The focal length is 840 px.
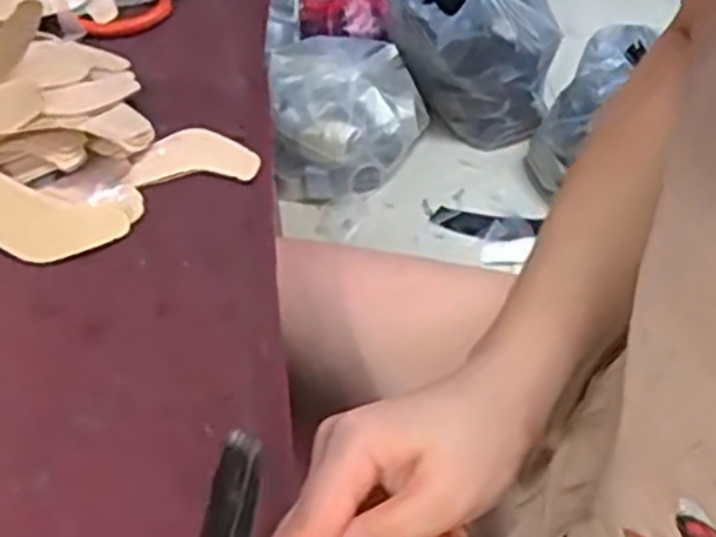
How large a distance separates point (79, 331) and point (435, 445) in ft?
0.767

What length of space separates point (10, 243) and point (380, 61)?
3.444 feet

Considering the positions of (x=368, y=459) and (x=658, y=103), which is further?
(x=658, y=103)

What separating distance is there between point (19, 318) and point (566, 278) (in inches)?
11.30

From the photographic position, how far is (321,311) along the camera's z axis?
56.8 cm

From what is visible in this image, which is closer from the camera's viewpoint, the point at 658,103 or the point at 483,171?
the point at 658,103

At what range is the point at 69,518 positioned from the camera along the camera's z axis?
38.8 cm

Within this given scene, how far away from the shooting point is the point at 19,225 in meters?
0.488

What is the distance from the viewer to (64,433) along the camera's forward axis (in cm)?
41.4

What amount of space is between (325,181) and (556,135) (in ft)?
1.294

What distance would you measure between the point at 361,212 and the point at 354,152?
0.102 m

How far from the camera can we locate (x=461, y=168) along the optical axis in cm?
150.0

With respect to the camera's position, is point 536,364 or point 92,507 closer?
point 536,364

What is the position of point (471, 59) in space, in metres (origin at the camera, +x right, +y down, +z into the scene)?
(0.191, -0.351, 1.399)

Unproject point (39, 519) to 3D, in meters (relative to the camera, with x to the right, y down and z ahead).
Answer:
(-0.145, 0.114, 0.387)

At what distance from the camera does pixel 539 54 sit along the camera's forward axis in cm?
140.5

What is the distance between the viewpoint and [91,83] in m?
0.543

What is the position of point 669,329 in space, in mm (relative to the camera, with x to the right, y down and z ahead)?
(95, 19, 251)

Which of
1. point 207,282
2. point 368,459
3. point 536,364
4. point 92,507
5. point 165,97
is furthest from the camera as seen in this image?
point 165,97

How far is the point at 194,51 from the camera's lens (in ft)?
1.973

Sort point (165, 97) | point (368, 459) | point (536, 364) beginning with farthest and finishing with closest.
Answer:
point (165, 97) → point (536, 364) → point (368, 459)

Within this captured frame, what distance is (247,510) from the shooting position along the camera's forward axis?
0.250 m

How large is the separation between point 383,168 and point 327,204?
0.115 metres
